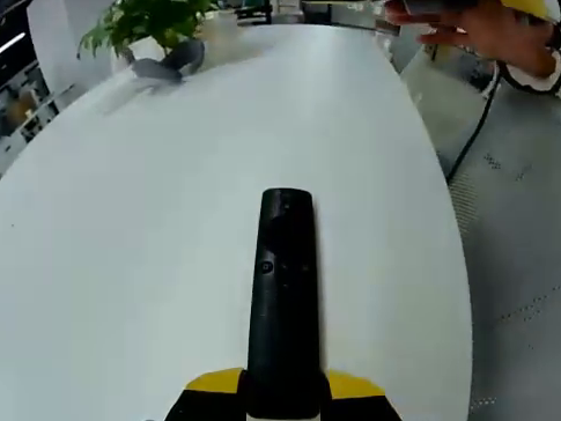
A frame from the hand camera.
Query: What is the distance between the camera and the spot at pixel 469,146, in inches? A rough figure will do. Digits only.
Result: 8
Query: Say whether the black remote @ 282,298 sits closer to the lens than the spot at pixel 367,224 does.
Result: yes
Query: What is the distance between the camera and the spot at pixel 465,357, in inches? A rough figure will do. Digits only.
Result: 4
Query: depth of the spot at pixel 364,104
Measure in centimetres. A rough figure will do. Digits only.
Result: 32
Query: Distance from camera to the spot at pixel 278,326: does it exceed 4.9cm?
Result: yes
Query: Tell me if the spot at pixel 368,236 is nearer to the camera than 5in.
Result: no
